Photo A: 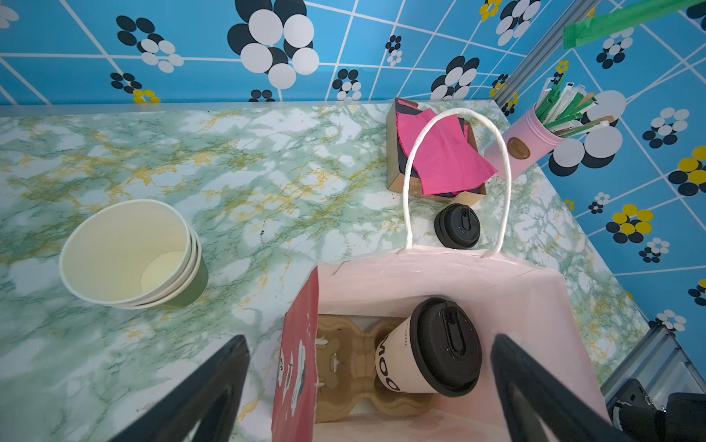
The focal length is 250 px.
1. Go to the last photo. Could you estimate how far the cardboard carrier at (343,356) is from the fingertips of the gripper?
28.6 centimeters
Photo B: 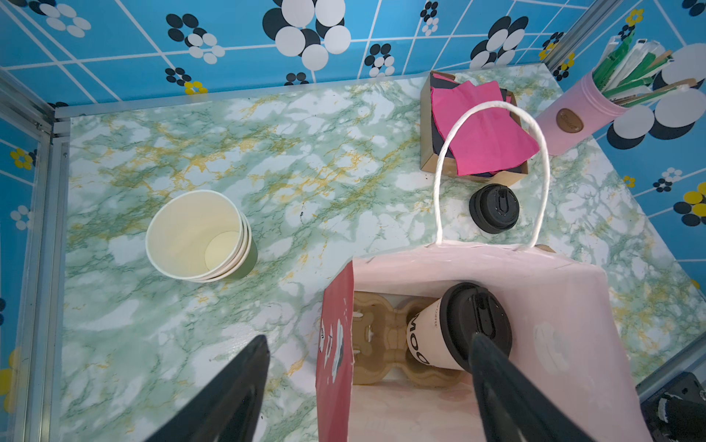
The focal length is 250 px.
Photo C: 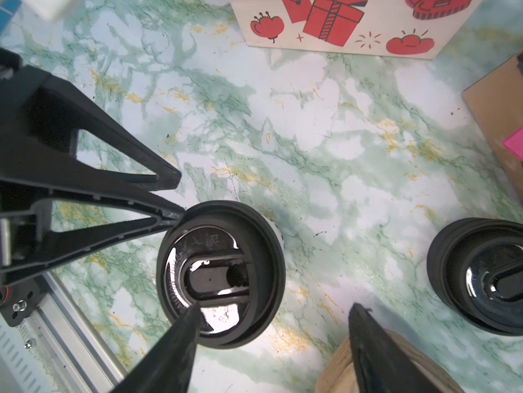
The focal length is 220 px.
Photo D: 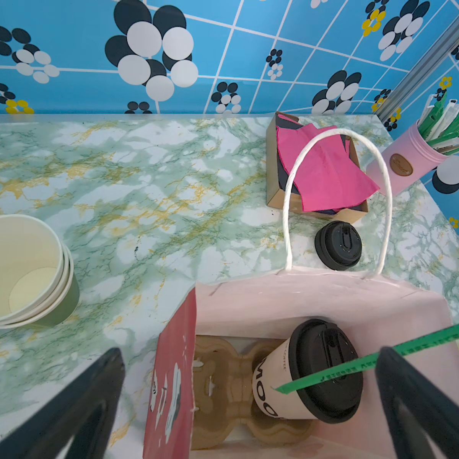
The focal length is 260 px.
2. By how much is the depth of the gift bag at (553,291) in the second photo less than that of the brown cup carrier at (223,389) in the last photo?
9.4 centimeters
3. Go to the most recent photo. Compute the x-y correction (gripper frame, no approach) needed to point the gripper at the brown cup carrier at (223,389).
left: 2.9 centimeters, down: 24.4 centimeters
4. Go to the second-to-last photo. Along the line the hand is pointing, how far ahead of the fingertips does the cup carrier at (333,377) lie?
3.0 centimeters
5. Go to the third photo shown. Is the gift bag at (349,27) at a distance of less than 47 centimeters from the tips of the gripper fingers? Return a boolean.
true
